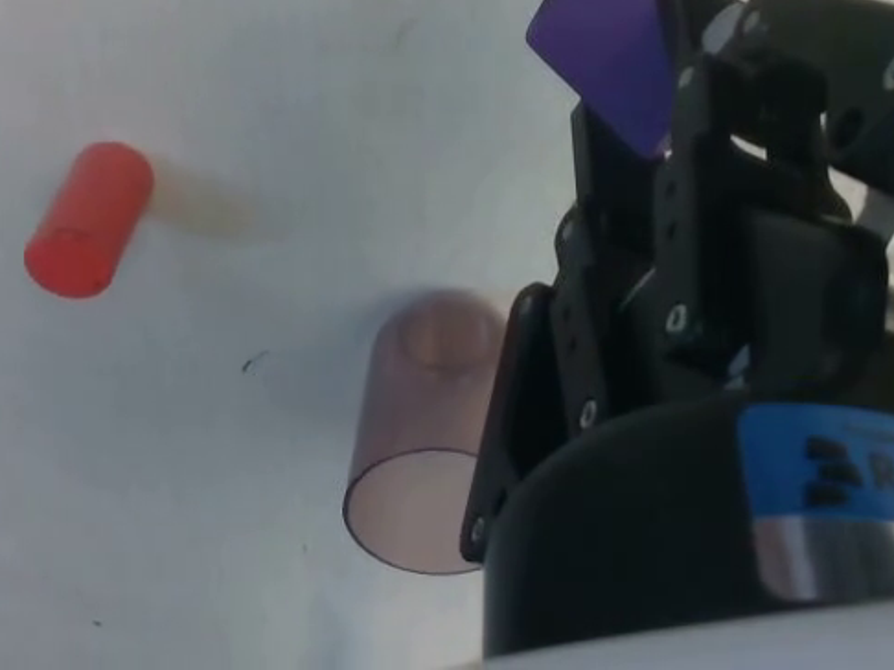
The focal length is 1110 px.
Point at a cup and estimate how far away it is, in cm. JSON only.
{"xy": [427, 435], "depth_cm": 38.5}
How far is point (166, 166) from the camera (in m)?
0.427
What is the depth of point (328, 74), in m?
0.403
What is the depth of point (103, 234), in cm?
38.1
